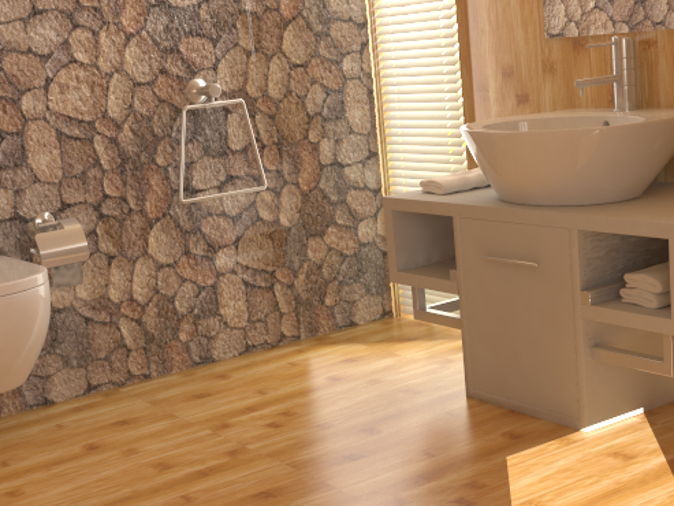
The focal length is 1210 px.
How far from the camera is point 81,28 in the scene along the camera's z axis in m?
3.78

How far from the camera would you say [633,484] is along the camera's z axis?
2755mm

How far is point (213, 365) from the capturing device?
4140 millimetres

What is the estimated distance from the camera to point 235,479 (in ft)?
9.93

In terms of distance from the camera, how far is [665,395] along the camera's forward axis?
3281 millimetres

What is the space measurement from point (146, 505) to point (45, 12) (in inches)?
63.7

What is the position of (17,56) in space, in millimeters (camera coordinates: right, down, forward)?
(-965, -591, 3669)

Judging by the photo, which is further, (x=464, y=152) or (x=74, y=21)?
(x=464, y=152)

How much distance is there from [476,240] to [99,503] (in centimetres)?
124

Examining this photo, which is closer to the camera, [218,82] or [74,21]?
[74,21]

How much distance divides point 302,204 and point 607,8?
131 centimetres

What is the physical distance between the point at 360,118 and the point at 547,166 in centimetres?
139

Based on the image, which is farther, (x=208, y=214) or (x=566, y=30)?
(x=208, y=214)

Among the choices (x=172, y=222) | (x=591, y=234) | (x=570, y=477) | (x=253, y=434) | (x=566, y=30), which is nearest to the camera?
(x=570, y=477)

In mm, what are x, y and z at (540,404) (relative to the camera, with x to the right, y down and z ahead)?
(548, 407, 3257)

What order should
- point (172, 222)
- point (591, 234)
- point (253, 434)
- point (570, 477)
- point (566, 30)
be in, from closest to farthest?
point (570, 477), point (591, 234), point (253, 434), point (566, 30), point (172, 222)

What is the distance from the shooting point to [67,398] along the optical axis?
3.86 meters

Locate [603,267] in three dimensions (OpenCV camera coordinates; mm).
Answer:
(677, 37, 3099)

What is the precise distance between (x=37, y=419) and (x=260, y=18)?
1.52m

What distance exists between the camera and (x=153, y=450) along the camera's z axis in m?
3.31

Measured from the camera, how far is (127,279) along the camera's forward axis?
12.9ft

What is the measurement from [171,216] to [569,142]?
149 centimetres

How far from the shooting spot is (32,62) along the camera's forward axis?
3697mm
